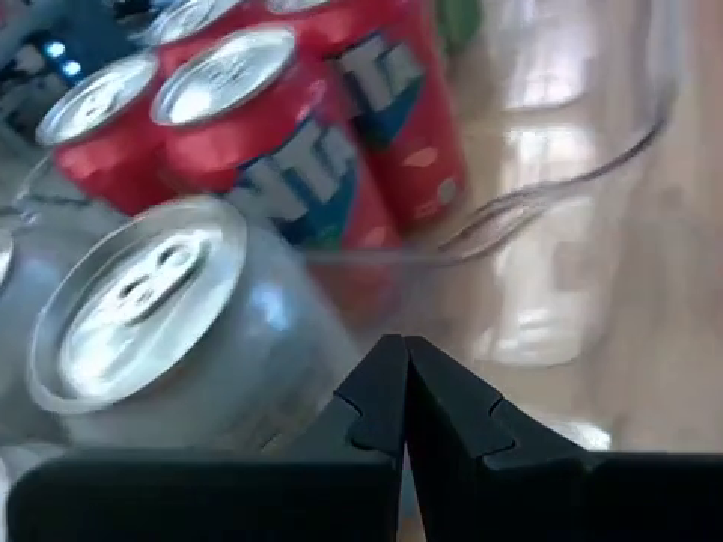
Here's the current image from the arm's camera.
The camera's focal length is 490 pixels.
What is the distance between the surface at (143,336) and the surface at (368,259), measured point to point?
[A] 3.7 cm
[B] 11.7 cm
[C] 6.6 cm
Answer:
[B]
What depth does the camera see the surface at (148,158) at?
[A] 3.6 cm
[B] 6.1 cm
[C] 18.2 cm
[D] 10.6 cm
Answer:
[C]
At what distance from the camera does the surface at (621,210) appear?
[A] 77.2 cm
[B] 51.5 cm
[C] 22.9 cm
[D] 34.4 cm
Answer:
[C]
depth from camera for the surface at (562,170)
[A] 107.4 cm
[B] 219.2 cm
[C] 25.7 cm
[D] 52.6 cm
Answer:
[C]
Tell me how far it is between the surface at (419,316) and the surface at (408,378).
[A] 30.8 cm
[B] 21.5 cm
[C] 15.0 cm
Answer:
[C]
